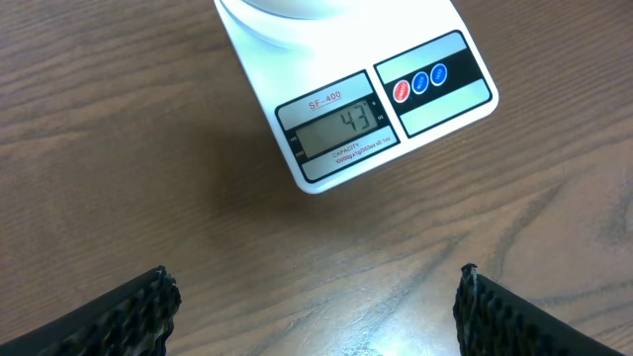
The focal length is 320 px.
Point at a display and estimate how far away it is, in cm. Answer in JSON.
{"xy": [350, 122], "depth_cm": 21.2}
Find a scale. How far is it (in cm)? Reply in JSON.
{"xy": [368, 74], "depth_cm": 21.6}
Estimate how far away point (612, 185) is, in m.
0.221
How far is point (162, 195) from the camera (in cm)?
22.1
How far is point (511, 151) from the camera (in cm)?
22.6
